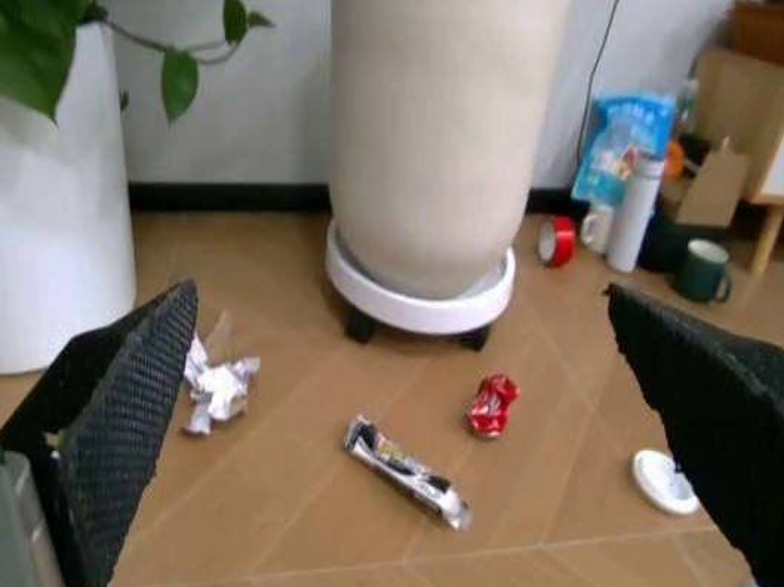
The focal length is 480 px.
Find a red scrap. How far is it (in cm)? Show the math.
Location: (491, 403)
Endpoints: (475, 398), (508, 413)
Size in pixels = √((508 − 475)² + (413 − 398)²) = 36 px
Physical size ≈ 5.8 cm
Depth = focal length × physical size / size in pixels = 480 × 5.8 / 36 = 77.3 cm
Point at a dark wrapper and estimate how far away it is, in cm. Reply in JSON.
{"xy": [403, 473], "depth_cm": 69.1}
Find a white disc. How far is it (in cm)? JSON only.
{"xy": [660, 479], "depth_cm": 74.4}
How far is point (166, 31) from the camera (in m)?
1.122
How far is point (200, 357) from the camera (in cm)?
80.5
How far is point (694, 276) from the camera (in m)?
1.117
